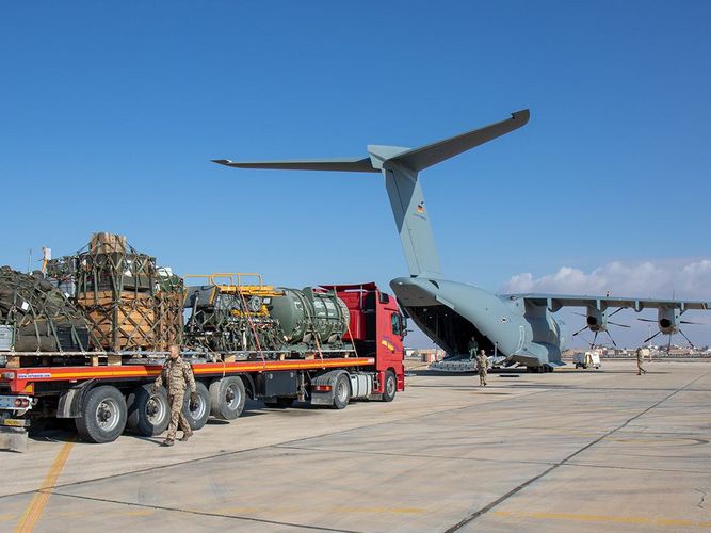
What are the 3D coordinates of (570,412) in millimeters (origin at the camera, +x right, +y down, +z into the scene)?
(5406, 3656, 18635)

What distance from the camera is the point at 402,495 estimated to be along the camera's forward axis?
27.3ft

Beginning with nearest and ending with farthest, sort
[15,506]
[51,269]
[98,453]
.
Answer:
[15,506], [98,453], [51,269]

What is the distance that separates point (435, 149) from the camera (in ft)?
86.3

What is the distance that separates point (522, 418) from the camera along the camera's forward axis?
55.6 feet

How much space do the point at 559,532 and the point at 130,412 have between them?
917 cm

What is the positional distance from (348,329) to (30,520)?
1468 cm

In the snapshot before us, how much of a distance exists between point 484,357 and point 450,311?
5254mm

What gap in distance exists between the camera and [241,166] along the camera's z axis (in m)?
26.6

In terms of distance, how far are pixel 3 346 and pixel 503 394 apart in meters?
17.7

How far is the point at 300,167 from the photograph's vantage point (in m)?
28.3

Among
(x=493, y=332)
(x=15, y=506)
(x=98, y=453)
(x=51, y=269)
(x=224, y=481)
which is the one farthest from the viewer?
(x=493, y=332)

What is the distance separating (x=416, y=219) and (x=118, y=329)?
18.4 meters

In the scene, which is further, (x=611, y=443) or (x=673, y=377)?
(x=673, y=377)

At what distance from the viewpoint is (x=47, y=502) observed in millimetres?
7891

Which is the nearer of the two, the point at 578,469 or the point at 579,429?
the point at 578,469

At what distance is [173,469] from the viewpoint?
10.1 metres

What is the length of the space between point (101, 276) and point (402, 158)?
53.0ft

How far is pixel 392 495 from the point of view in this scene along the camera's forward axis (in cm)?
833

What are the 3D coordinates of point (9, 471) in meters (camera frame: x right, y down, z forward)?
(-4.73, 2.80, 9.95)

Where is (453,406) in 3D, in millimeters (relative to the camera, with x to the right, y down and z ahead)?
(2687, 3847, 20273)

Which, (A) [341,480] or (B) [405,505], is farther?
(A) [341,480]

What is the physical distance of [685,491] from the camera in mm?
8460
